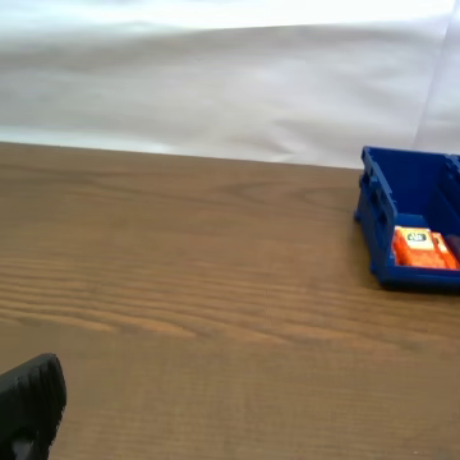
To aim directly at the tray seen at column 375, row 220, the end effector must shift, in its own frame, down.
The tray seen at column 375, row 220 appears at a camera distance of 0.40 m.
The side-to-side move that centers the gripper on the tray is 0.10 m to the right.
